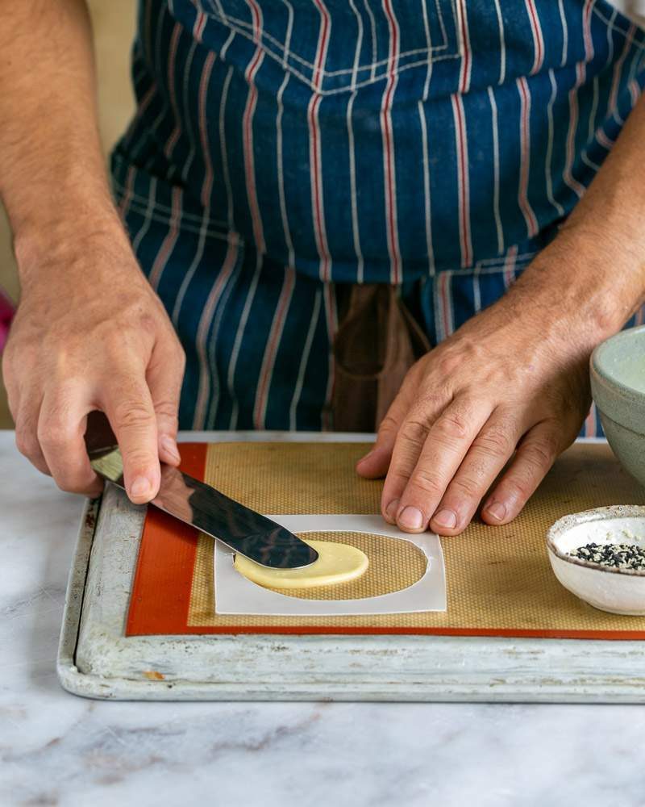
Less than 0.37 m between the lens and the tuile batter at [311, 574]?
No

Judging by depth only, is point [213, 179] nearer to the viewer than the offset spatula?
No

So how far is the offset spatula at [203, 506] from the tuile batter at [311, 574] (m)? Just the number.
0.109

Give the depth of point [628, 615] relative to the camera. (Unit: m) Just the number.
0.886

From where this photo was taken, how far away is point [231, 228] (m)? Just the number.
1.307

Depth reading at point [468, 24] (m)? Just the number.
1.155

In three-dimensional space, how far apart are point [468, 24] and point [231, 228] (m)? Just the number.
0.270

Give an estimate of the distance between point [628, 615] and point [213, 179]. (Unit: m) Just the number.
0.564

